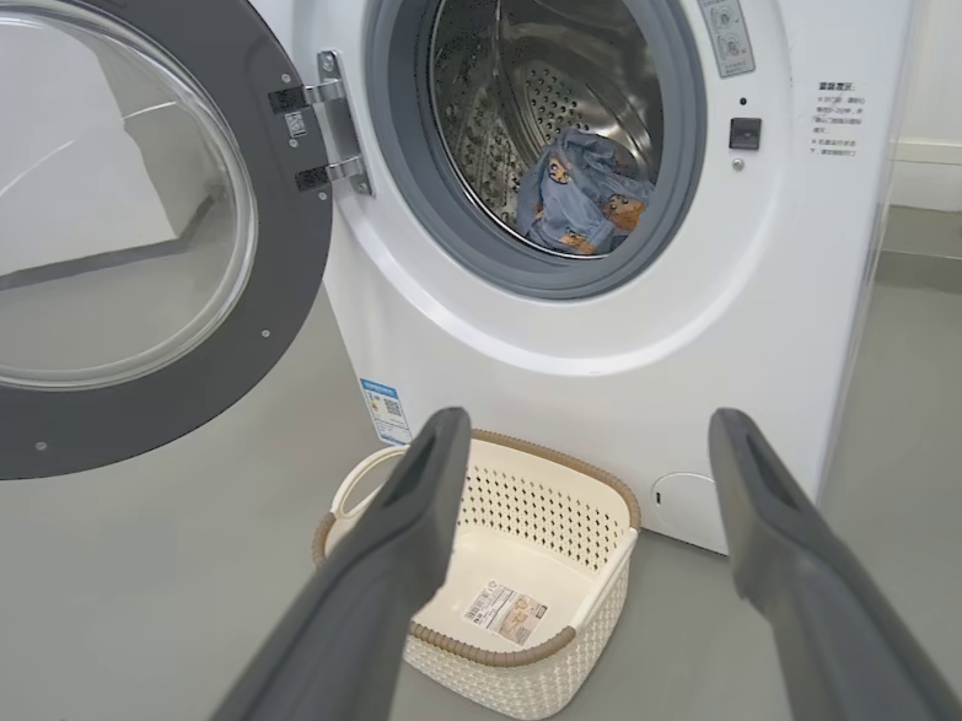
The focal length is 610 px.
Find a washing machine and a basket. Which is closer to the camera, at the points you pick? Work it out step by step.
Washing machine: pixel (124, 140), depth: about 42.5 cm
Basket: pixel (512, 628), depth: about 58.4 cm
Comparison: 42.5 < 58.4
Answer: washing machine
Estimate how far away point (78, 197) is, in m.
0.413
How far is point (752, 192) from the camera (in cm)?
42.8
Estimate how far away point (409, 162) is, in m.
0.574
